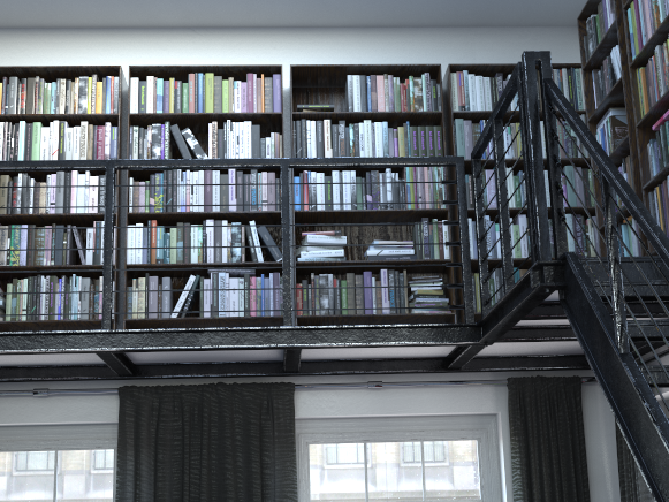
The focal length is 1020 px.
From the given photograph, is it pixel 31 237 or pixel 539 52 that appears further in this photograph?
pixel 31 237

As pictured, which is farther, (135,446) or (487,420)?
(487,420)

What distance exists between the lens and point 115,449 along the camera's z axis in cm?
555

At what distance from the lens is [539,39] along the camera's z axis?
6.20 metres

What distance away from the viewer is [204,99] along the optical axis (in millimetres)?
5698

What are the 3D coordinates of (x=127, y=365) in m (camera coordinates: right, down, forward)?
(-1.11, 0.61, 5.43)

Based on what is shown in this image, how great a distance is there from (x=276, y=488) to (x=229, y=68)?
2.33 m

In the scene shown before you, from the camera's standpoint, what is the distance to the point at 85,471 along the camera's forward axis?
18.1 ft

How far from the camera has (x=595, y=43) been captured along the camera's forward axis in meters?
5.10

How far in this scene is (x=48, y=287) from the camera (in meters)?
5.38

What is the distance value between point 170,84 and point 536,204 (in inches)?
106

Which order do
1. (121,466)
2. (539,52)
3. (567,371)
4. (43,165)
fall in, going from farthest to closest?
1. (567,371)
2. (121,466)
3. (43,165)
4. (539,52)

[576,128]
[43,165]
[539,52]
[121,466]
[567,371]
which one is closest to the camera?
[576,128]

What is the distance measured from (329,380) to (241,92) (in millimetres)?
1679

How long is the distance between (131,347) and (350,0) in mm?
2439

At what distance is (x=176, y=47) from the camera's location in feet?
19.9

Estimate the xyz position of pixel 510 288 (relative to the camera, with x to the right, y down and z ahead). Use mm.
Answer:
(699, 149, 4050)

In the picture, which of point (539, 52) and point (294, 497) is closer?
point (539, 52)

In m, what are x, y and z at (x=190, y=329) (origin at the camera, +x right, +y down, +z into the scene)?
(-0.66, 0.36, 4.66)

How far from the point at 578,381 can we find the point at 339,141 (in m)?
1.87

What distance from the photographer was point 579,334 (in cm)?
346

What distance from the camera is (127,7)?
5843 millimetres

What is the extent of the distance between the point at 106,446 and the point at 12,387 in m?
0.60
